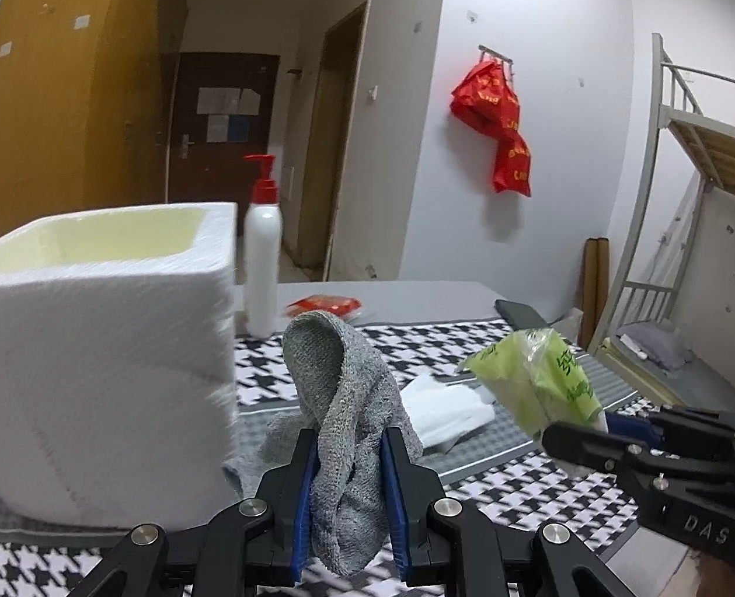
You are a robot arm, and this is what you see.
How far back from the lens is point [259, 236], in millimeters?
Estimated at 345 mm.
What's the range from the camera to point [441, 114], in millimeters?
1309 mm from the camera.
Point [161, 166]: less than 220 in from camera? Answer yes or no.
Yes.
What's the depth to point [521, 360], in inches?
About 6.1 in.
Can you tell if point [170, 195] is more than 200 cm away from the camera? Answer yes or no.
Yes.
